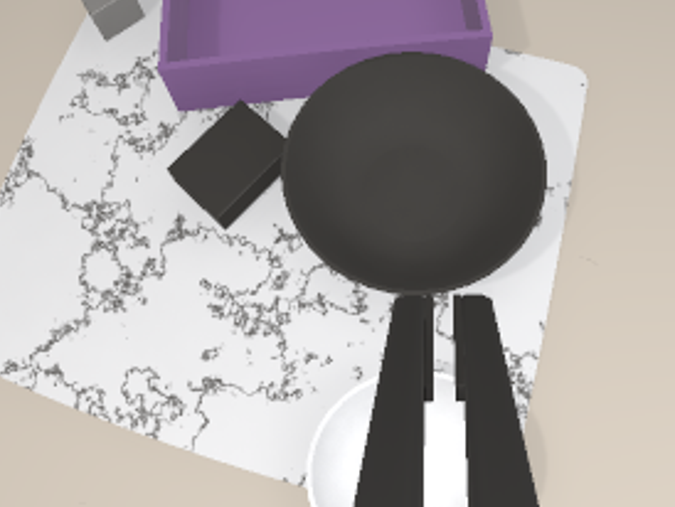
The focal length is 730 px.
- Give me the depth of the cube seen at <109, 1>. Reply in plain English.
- Approximately 510 mm.
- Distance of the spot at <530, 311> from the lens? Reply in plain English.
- It's 458 mm away.
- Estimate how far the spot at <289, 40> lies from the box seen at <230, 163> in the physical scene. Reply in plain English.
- Somewhere around 116 mm.
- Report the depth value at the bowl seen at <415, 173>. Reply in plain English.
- Approximately 488 mm.
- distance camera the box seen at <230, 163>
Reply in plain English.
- Depth: 476 mm.
